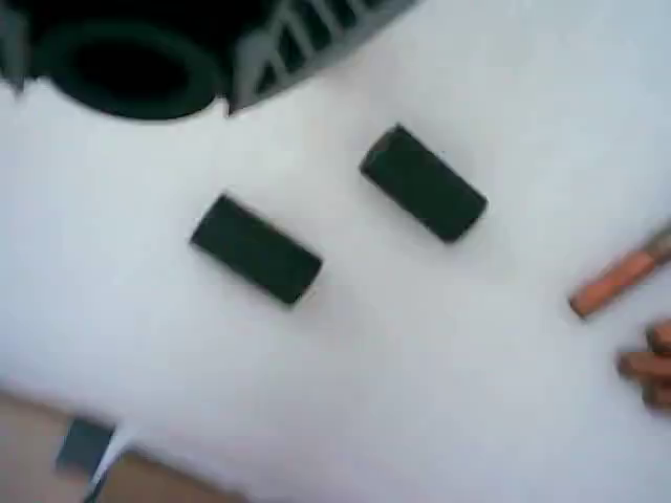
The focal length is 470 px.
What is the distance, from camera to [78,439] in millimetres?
288

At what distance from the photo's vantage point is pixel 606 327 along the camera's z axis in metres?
0.308

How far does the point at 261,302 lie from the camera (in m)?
0.309

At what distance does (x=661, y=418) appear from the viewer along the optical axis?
0.971ft

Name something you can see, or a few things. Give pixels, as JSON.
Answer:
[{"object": "sleeve", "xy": [64, 68]}]

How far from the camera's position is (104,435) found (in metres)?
0.290
